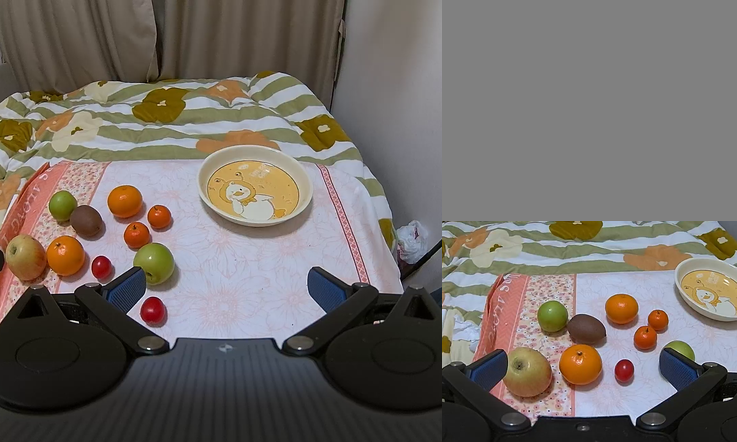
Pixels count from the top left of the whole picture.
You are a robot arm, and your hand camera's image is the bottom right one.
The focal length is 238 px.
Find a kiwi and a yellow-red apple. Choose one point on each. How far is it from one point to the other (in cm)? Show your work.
Kiwi: at (586, 328), depth ~ 38.0 cm
Yellow-red apple: at (527, 372), depth ~ 29.8 cm
Difference in the image plane ~ 9.4 cm
Depth difference = 38.0 - 29.8 = 8.2 cm
Distance = sqrt(difference in the image plane**2 + depth difference**2) = sqrt(9.4**2 + 8.2**2) = 12.5 cm
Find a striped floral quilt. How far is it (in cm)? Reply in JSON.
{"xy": [555, 236], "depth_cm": 107.3}
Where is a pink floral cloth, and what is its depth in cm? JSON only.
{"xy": [682, 330], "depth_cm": 39.9}
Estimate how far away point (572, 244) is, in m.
1.012
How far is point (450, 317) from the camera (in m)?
0.709
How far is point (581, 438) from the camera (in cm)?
5.5
